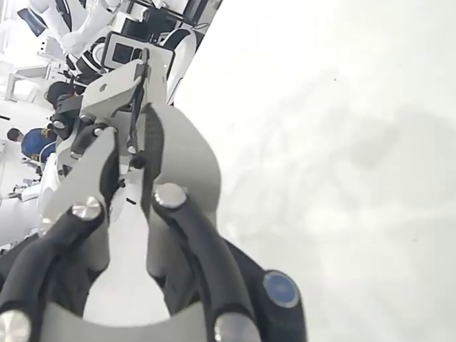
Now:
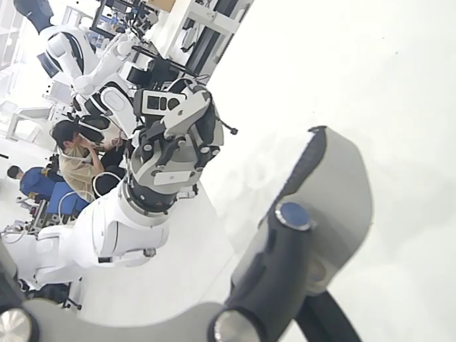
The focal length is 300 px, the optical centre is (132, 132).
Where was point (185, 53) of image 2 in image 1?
out of view
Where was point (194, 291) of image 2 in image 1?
hidden
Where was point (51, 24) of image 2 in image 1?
out of view
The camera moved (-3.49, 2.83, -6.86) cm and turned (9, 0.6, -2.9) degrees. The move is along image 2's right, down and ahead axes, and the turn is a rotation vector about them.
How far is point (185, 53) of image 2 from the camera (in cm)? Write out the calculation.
Match in image 1: out of view, so can't triangulate
Depth ≈ 288.7 cm
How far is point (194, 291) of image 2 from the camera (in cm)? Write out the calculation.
Match in image 1: hidden, so can't triangulate
Depth ≈ 163.9 cm
